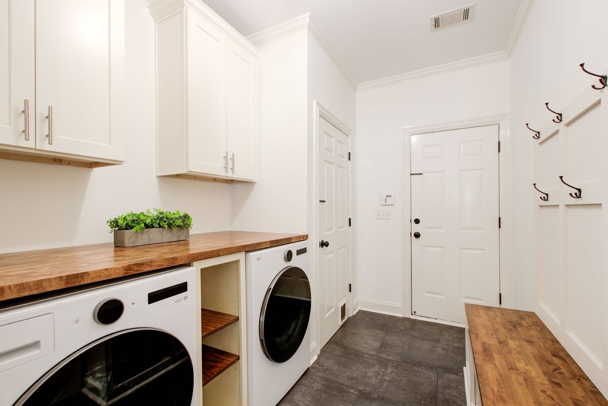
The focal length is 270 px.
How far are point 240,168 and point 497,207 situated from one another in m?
2.43

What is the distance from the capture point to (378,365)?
79.4 inches

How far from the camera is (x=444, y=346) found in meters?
2.29

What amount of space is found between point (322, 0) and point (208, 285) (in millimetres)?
2048

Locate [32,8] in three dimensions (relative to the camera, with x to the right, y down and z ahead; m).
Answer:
(-1.02, -0.73, 1.02)

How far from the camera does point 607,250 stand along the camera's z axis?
86cm

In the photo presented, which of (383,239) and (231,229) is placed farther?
(383,239)

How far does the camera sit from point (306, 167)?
205cm

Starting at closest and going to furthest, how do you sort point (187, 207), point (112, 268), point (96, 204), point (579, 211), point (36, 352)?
point (36, 352) → point (112, 268) → point (579, 211) → point (96, 204) → point (187, 207)

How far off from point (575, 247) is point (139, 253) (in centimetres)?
179

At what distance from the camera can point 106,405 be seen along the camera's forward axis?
791 millimetres

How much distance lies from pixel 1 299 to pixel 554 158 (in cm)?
214

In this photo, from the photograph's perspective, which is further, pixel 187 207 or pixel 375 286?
pixel 375 286

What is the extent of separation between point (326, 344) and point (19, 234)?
2.13 meters

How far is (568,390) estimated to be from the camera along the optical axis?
2.99ft

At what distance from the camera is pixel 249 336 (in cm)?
143

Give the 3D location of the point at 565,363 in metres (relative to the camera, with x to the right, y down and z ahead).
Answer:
(1.02, 0.63, 1.07)

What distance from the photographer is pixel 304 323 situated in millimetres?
1830

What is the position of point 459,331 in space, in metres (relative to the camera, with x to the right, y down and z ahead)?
(1.48, 1.22, 2.59)

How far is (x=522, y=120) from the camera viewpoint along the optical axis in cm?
219

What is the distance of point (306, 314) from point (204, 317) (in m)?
0.72

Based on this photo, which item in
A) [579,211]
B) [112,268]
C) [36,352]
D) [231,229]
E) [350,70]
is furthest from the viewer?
[350,70]

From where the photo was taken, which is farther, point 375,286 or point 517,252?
point 375,286
